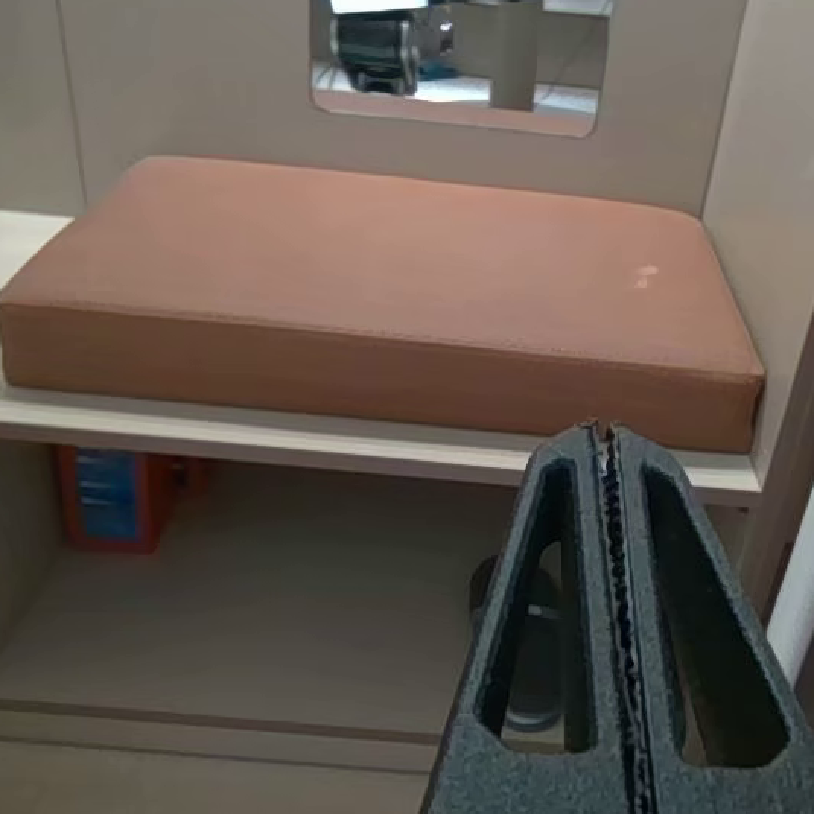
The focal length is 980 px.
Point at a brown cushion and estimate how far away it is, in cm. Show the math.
Location: (280, 288)
Edge pixels: (27, 264), (745, 331)
Apparent span = sqrt((745 - 27)^2 + (331 - 264)^2) = 721 px
Physical span: about 66.0 cm
Distance = focal length * physical span / apparent span = 980 * 66.0 / 721 = 89.7 cm
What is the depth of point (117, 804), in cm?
101.7
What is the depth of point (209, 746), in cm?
107.7
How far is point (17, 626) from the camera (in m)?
1.114
